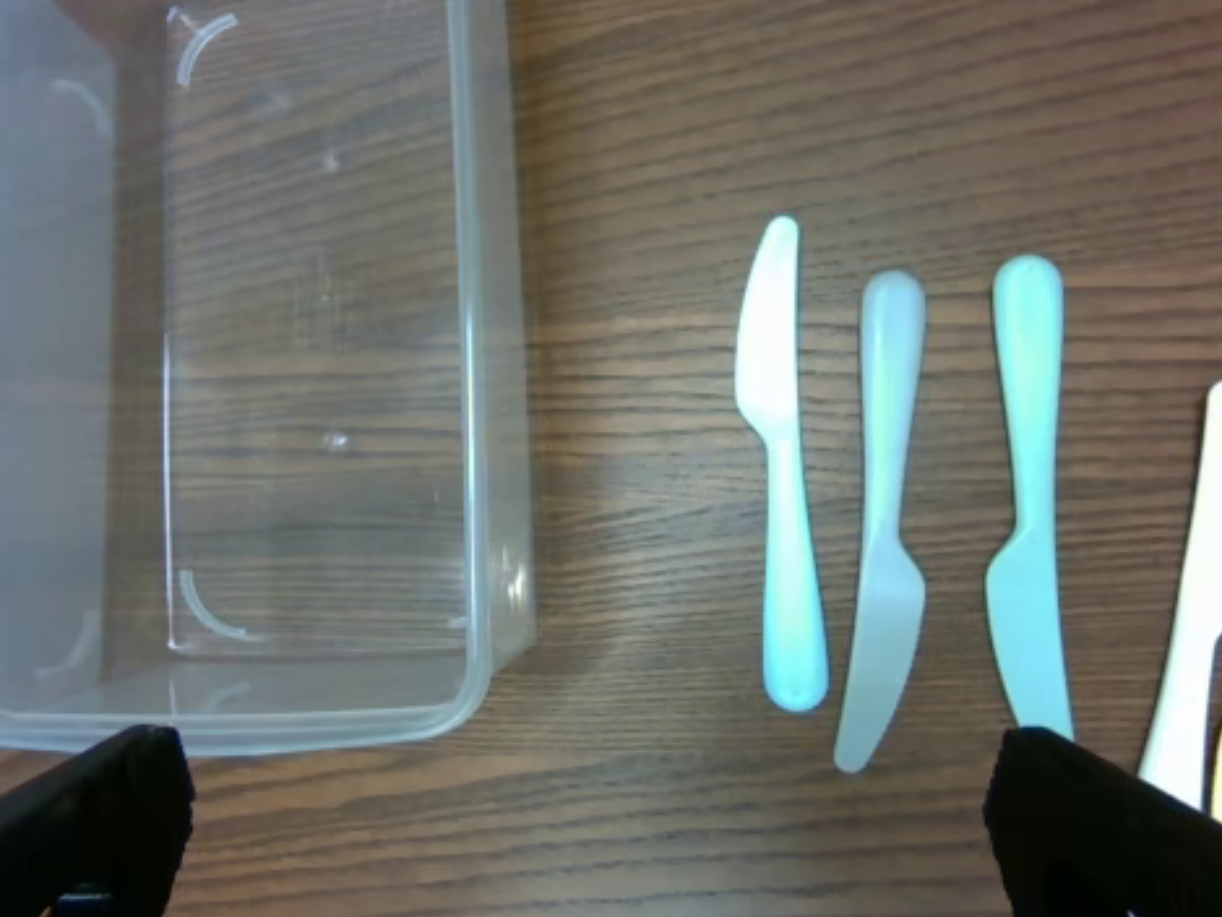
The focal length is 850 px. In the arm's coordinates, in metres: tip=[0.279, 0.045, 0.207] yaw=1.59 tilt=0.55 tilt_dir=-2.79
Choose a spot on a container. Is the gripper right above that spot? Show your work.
Container: pixel (222, 535)
Spot straight below the gripper: (695, 611)
Error right in the picture ~ -0.198 m
Error up in the picture ~ 0.026 m
Picture right, in the arm's axes = (cos(yaw), sin(yaw)) = (cos(1.59), sin(1.59)) = (-0.019, 1.000)
Picture up, in the arm's axes = (-sin(yaw), cos(yaw)) = (-1.000, -0.019)
Move = error right * picture right + error up * picture up = -0.198 * (-0.019, 1.000) + 0.026 * (-1.000, -0.019) = (-0.022, -0.198) m
Goal = tip + move = (0.279, 0.045) + (-0.022, -0.198) = (0.257, -0.153) m
Length of the move = sqrt((-0.022)**2 + (-0.198)**2) = 0.199 m
Lined up (within 0.02 m)? 0.199 >= 0.02, so no
